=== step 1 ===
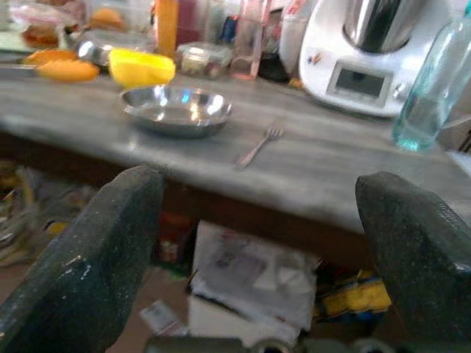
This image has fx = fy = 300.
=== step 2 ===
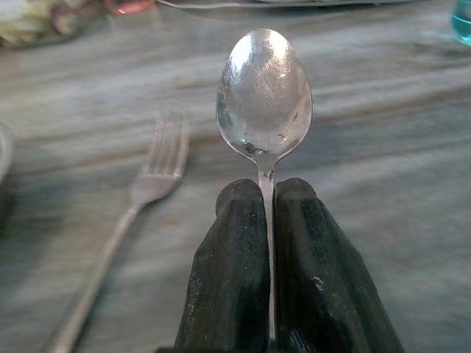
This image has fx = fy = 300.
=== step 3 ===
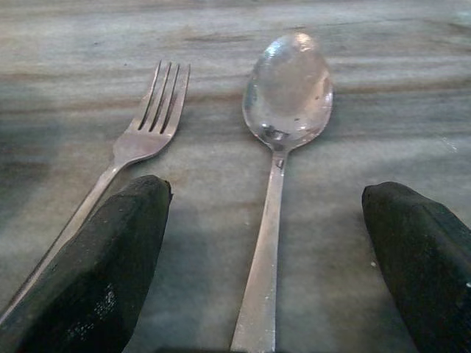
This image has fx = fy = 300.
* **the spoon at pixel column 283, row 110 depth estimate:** 129 mm
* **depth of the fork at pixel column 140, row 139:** 127 mm
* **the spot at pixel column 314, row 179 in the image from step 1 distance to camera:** 341 mm
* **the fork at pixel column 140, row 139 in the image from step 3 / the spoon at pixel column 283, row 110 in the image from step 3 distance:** 63 mm
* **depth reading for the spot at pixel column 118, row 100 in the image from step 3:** 148 mm
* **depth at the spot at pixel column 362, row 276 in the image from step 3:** 86 mm
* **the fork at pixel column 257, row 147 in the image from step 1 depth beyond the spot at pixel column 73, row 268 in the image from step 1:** 336 mm
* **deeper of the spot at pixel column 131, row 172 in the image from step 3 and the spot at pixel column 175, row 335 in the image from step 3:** The spot at pixel column 131, row 172 in the image from step 3
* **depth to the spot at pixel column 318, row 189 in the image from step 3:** 108 mm
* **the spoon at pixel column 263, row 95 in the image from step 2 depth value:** 121 mm
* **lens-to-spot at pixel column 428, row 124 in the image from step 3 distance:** 131 mm
